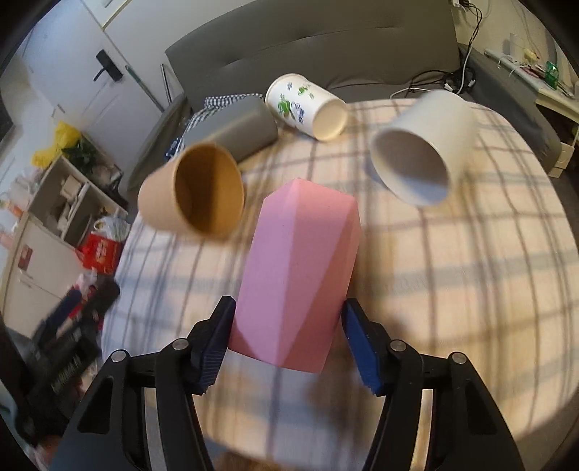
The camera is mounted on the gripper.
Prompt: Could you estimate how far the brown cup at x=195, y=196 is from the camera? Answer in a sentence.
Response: From the lens, the brown cup at x=195, y=196 is about 245mm away.

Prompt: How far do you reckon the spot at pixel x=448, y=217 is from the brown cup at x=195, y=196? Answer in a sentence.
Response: The distance of the spot at pixel x=448, y=217 from the brown cup at x=195, y=196 is about 262mm.

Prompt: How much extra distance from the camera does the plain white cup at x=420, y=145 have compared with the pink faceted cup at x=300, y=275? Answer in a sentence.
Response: Along the viewing axis, the plain white cup at x=420, y=145 lies beyond the pink faceted cup at x=300, y=275 by 42mm.

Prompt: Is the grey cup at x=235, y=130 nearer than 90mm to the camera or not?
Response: No

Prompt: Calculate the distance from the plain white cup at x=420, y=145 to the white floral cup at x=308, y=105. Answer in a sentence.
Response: Going straight from the plain white cup at x=420, y=145 to the white floral cup at x=308, y=105 covers 119mm.

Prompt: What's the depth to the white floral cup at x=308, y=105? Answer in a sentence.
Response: The white floral cup at x=308, y=105 lies at roughly 197mm from the camera.

